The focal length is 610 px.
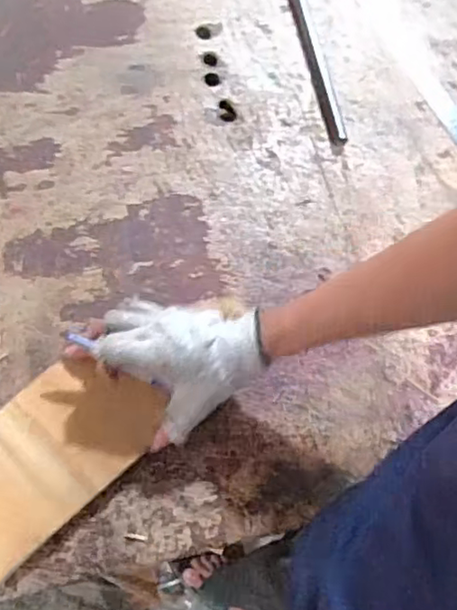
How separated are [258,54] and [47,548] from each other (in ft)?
2.055

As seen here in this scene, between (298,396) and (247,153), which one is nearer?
(298,396)

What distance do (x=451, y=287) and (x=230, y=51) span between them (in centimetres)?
46.7

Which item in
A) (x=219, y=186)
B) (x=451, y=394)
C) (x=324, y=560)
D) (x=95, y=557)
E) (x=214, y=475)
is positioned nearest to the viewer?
(x=324, y=560)

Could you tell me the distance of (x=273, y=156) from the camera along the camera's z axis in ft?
2.447

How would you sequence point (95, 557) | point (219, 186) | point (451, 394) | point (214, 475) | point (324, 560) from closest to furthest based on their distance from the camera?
point (324, 560)
point (95, 557)
point (214, 475)
point (451, 394)
point (219, 186)

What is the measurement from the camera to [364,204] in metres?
0.735

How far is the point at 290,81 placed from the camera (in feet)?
2.578

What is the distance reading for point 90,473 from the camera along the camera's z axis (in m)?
0.539

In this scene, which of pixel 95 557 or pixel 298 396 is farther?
pixel 298 396

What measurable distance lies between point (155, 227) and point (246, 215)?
0.340 ft

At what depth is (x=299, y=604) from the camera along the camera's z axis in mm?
462

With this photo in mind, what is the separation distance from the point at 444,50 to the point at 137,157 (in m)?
0.417

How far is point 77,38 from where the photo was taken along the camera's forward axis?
775 mm

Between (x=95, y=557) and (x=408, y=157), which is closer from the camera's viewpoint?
(x=95, y=557)

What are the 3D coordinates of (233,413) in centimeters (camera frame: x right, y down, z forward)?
(0.4, 11.0, 60.8)

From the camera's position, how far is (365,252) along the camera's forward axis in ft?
2.325

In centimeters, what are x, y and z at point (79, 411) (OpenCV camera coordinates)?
(-14.1, 10.1, 55.9)

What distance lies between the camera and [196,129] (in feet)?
2.444

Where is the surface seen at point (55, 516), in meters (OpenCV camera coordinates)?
(-0.155, 0.190, 0.518)

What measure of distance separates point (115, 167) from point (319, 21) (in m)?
0.338

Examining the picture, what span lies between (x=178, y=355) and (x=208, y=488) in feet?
0.455

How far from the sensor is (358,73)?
31.73 inches
